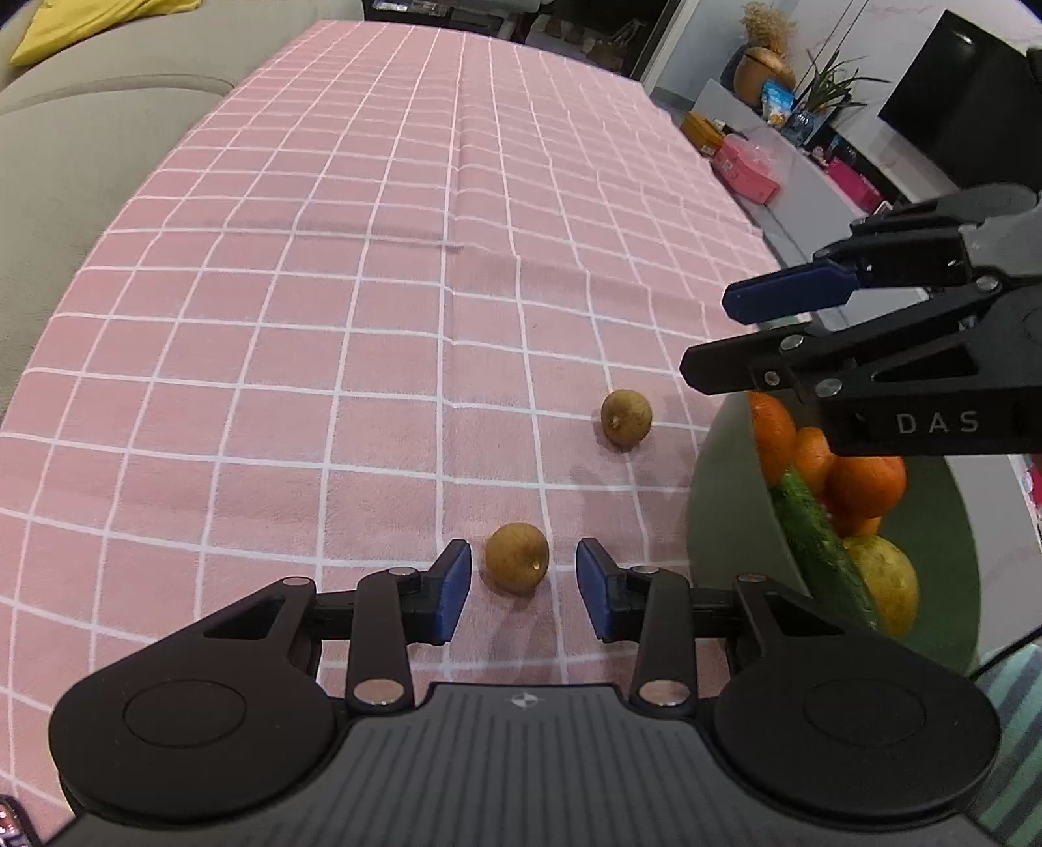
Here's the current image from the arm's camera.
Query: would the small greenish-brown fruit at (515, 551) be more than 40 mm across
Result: no
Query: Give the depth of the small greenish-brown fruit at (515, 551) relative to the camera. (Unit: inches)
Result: Around 6.8 in.
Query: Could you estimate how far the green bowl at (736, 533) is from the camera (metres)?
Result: Roughly 0.153 m.
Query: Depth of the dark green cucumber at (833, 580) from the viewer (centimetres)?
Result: 15.9 cm, roughly.
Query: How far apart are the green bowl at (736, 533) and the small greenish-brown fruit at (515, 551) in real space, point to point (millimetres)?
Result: Close to 79 mm.
